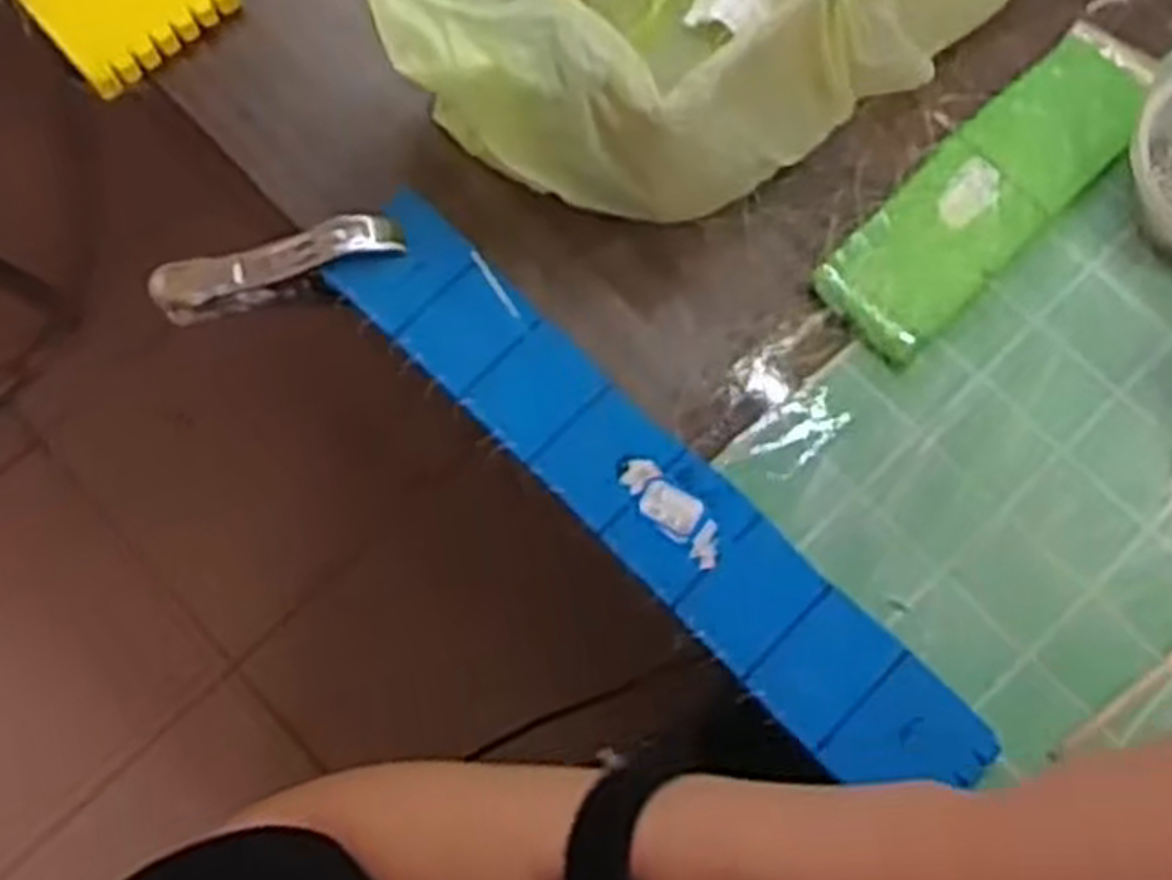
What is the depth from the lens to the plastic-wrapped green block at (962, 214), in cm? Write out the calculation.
Opposite edges: (851, 325), (1134, 48)
True size across the view: about 17.7 cm
Size in pixels = sqrt((1134 - 851)^2 + (325 - 48)^2) = 396 px
Focal length: about 1300 px
Depth = focal length * true size / size in pixels = 1300 * 17.7 / 396 = 58.1 cm
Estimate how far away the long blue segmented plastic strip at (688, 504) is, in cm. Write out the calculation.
Opposite edges: (388, 259), (957, 786)
True size across the view: about 32.5 cm
Size in pixels = sqrt((957 - 388)^2 + (786 - 259)^2) = 776 px
Depth = focal length * true size / size in pixels = 1300 * 32.5 / 776 = 54.4 cm
